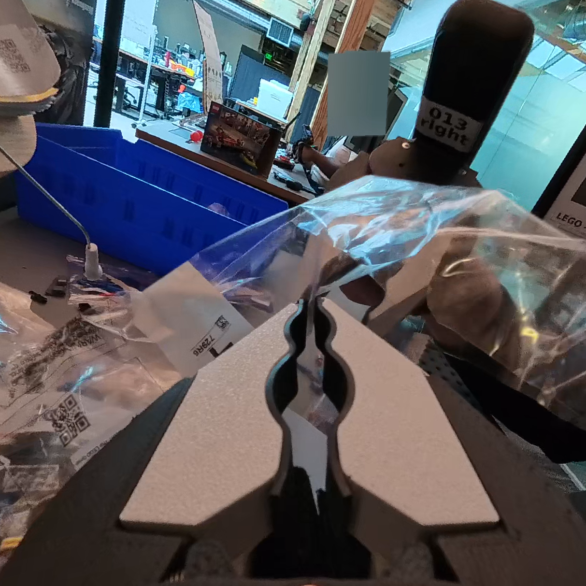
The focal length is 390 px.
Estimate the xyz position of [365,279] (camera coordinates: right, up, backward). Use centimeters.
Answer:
(4.4, 0.6, -22.8)

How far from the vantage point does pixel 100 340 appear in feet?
0.582

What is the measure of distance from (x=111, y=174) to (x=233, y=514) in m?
0.448

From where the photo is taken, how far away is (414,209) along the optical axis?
0.621 feet

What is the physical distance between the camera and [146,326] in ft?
0.580

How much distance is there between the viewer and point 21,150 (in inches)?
7.92

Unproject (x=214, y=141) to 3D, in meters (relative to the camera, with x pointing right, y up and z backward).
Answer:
(-0.312, 0.598, -1.716)

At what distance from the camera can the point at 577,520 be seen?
0.057m

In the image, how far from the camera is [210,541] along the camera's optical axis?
0.186ft

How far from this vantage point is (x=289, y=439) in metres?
0.075

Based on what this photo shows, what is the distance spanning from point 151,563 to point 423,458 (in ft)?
0.162

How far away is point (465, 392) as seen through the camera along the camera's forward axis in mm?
451

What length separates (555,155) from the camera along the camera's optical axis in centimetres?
332.9

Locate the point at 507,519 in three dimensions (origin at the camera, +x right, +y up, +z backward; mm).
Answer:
(35, -37, -58)
